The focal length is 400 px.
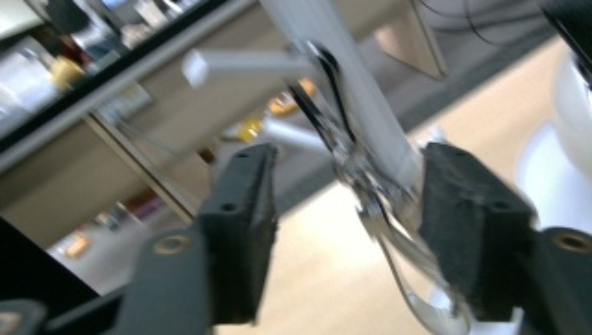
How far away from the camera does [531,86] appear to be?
13.77 inches

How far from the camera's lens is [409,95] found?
1.91m

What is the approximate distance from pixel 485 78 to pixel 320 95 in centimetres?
174.3

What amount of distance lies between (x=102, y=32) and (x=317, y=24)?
508.7 cm

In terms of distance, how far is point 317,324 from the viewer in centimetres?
30.0

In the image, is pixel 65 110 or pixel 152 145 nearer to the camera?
pixel 65 110

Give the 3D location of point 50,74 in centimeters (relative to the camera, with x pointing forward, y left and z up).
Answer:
(214.4, 128.4, 48.8)

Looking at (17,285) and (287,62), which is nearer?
(287,62)

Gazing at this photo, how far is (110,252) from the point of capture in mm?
2710

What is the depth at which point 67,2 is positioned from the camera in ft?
14.14

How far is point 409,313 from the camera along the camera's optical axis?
0.865 feet

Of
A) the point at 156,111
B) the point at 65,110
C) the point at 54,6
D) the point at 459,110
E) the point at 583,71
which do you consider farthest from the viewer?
the point at 54,6

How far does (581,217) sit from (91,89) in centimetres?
155.1

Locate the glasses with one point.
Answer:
[370, 202]

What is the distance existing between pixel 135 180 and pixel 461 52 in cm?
167.3

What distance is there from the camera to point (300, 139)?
0.585 ft

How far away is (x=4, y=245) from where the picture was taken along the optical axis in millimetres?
1237

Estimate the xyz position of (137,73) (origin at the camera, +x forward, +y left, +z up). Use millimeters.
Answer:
(1459, 568, 341)
